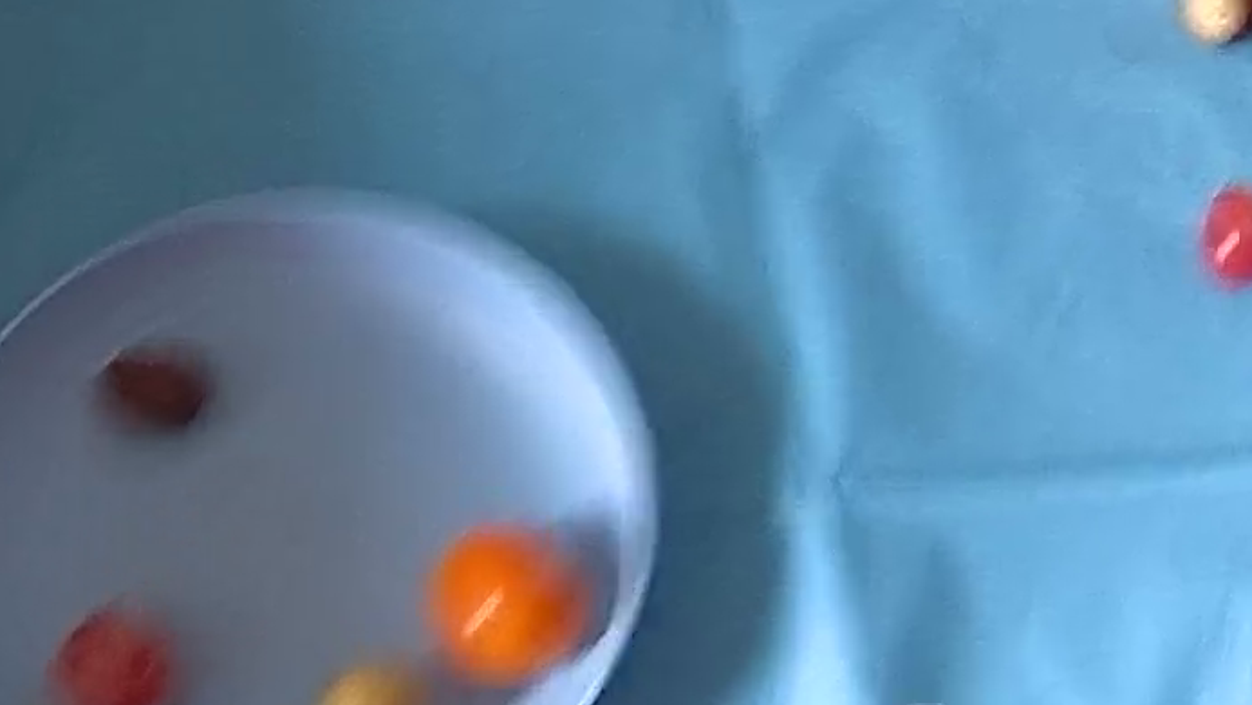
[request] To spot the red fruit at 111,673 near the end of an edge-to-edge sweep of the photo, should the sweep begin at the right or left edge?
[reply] Right
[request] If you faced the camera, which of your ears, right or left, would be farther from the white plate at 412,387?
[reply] Left
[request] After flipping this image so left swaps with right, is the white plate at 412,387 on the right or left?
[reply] Right
